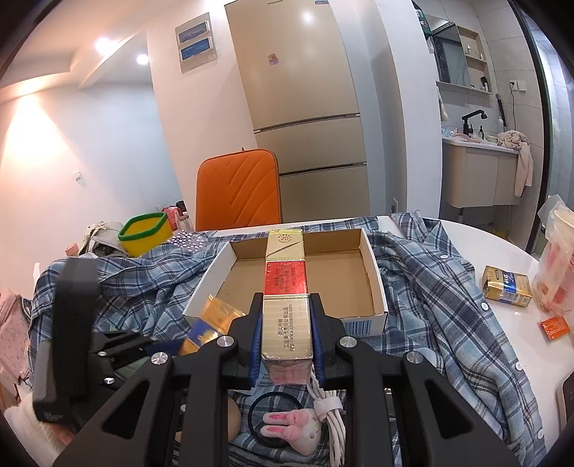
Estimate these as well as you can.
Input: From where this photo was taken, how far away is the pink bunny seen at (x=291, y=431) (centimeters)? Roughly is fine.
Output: That's 12 centimeters.
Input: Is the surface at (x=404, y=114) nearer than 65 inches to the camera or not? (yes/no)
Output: yes
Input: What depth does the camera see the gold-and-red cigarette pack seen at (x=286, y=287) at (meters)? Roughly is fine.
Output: Depth: 0.11 meters.
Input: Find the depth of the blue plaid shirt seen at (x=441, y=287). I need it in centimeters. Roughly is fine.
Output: 21 centimeters from the camera.
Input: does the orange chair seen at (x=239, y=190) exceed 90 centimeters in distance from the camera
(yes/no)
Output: no
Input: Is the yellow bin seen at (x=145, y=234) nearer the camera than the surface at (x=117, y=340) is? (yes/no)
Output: no
